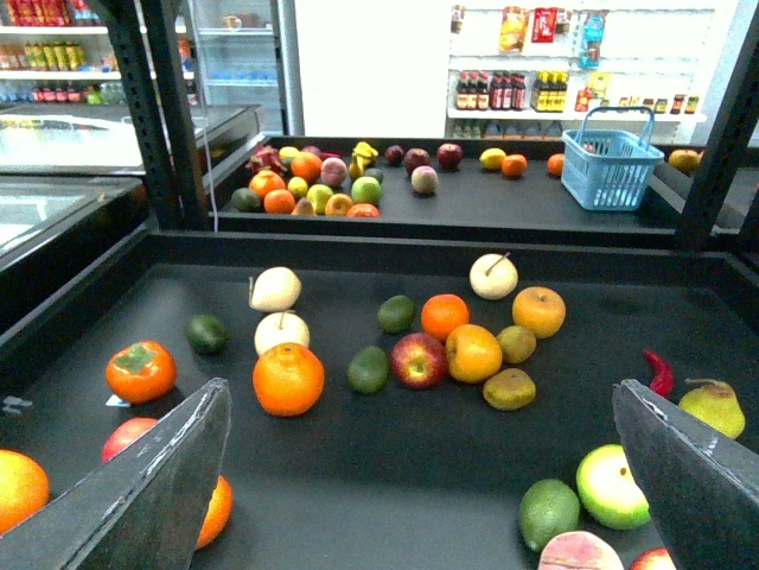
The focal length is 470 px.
narrower than 19 centimetres, the red apple? Return a boolean.
true

How far from the camera would you say the shelf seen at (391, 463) is (centimeters)?
59.4 centimetres

distance the shelf and the red apple seen at (418, 360)
(in centimeters)
15.4 centimetres

what depth is the red apple at
(in centimeters)
68.6 centimetres

